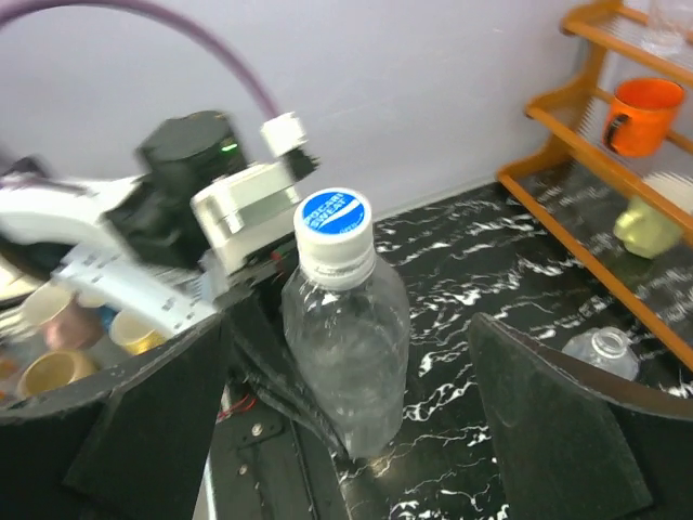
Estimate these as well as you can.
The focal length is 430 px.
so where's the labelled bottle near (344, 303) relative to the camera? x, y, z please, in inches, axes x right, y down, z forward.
(-0.1, 0.6, 6.8)
